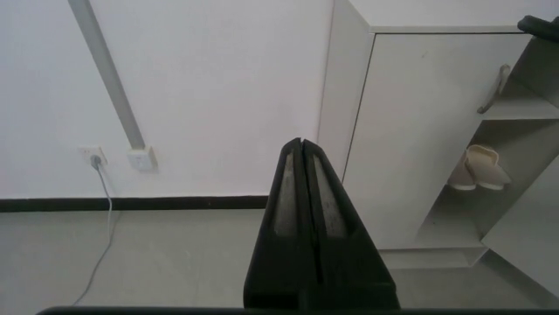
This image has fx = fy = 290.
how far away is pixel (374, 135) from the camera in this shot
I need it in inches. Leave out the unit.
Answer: 18.8
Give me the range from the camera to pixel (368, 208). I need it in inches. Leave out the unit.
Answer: 24.4
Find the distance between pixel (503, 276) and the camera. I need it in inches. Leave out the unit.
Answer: 33.2
